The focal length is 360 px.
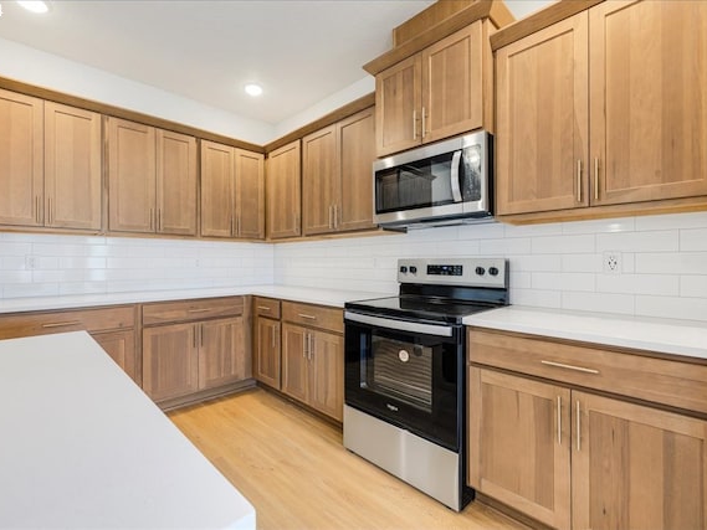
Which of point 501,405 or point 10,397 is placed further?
point 501,405

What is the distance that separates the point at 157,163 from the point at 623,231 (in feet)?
10.6

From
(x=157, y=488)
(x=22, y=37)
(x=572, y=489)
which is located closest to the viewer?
(x=157, y=488)

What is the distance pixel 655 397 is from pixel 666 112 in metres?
1.10

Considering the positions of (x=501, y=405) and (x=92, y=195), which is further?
(x=92, y=195)

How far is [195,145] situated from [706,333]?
353 centimetres

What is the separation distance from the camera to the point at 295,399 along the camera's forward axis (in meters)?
2.91

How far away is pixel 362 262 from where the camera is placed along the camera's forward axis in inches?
122

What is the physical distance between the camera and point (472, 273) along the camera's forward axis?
2262 mm

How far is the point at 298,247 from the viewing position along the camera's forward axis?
12.4 feet

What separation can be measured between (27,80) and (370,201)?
8.64 ft

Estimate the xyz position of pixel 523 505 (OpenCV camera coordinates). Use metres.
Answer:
(0.73, 1.04, 1.59)

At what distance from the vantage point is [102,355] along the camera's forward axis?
108cm

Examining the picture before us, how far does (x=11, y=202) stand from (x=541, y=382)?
3.27m

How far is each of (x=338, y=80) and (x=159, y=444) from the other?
3.15 m

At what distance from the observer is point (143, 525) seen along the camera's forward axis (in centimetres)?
39

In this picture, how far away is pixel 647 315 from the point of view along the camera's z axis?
68.3 inches

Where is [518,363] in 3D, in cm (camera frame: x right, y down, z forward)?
(71, 42, 159)

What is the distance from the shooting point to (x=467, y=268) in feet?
7.49

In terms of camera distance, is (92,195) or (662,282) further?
(92,195)

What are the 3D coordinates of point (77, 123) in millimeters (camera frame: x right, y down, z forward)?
(-2026, -1040, 2609)

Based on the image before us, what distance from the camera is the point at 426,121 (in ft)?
7.02

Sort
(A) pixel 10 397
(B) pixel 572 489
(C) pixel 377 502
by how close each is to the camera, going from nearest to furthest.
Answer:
(A) pixel 10 397
(B) pixel 572 489
(C) pixel 377 502
